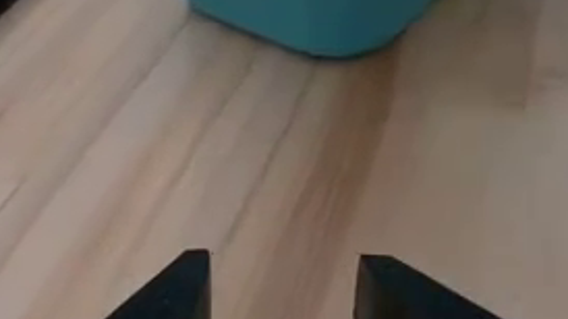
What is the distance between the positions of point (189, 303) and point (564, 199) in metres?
0.269

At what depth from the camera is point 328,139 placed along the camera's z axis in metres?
0.349

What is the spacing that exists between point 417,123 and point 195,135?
0.116 meters

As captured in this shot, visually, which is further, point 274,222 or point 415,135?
point 415,135

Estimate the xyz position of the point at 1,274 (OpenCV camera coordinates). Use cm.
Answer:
(-12.8, 5.2, 29.3)

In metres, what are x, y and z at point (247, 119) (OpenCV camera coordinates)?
(-0.020, -0.022, 0.362)

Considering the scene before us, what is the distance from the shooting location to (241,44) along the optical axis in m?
0.411

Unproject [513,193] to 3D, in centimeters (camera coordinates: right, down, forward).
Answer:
(10.5, 1.6, 31.7)

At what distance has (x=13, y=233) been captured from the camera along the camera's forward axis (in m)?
0.310

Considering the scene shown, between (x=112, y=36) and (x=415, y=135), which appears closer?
(x=415, y=135)

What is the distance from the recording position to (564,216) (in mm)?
307

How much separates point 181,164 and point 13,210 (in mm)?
86

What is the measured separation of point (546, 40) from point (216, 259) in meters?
0.237

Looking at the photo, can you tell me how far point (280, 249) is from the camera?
299 mm

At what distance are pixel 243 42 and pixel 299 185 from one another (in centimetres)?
12.5

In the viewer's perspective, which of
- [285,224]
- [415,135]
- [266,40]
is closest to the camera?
[285,224]

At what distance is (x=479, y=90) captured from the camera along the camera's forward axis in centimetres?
37.2

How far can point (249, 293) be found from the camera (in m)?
0.283

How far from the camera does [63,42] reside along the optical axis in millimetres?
423

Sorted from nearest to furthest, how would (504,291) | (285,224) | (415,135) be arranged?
(504,291) → (285,224) → (415,135)

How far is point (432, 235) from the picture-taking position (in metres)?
0.302

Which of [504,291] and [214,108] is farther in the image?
[214,108]

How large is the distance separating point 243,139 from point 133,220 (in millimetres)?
74
